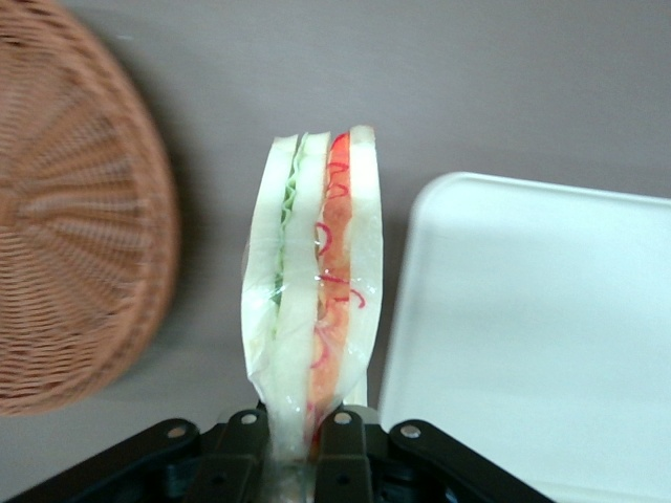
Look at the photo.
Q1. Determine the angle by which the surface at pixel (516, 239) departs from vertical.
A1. 90 degrees

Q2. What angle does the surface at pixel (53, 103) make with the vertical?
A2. 88 degrees

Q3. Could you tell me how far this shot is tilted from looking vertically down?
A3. 13 degrees

